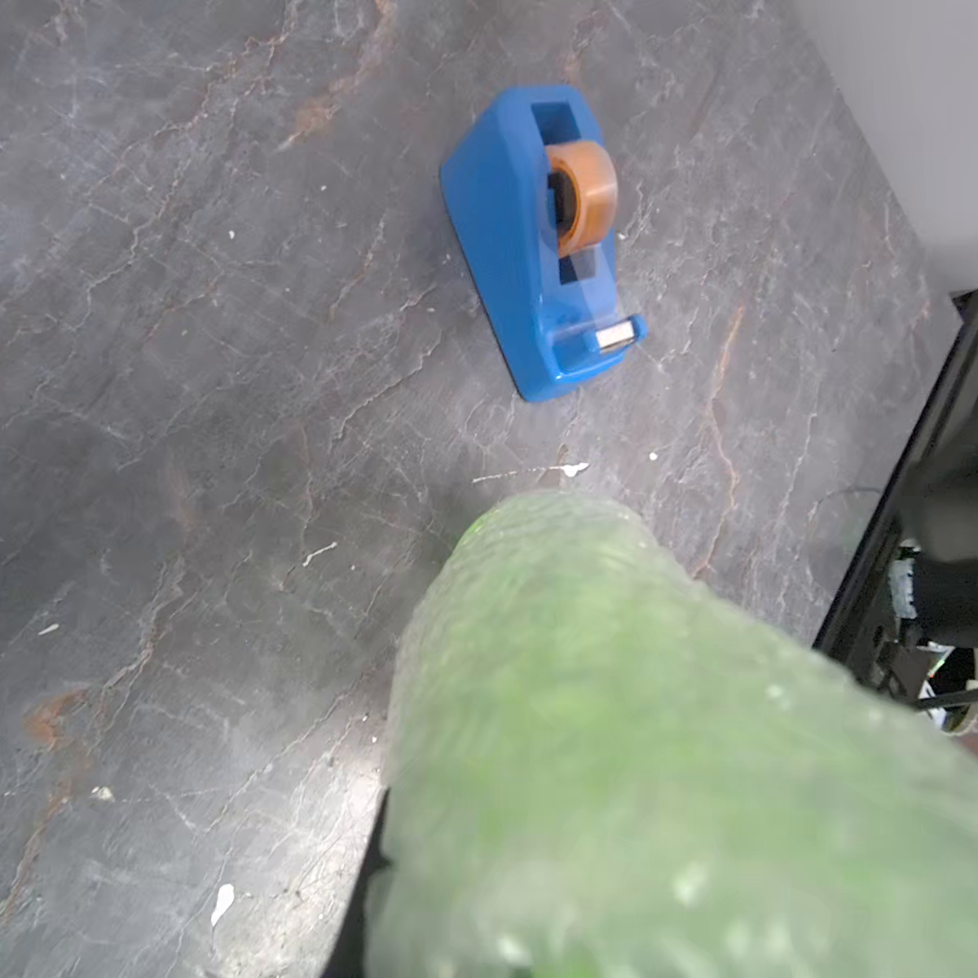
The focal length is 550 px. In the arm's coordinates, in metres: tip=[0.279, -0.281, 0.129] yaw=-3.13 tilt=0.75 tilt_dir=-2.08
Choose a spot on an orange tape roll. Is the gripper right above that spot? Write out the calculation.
Orange tape roll: at (580, 160)
Spot straight below the gripper: (282, 691)
Gap right in the picture: about 0.099 m
Gap up in the picture: about 0.195 m
Picture right, in the arm's axes = (cos(yaw), sin(yaw)) = (cos(-3.13), sin(-3.13)) = (-1.000, -0.012)
Picture up, in the arm's axes = (-sin(yaw), cos(yaw)) = (0.012, -1.000)
Move = gap right * picture right + gap up * picture up = 0.099 * (-1.000, -0.012) + 0.195 * (0.012, -1.000) = (-0.097, -0.196) m
Goal = tip + move = (0.279, -0.281) + (-0.097, -0.196) = (0.182, -0.477) m
Distance to move = sqrt((-0.097)^2 + (-0.196)^2) = 0.219 m
Lined up (within 0.02 m)? 0.219 >= 0.02, so no
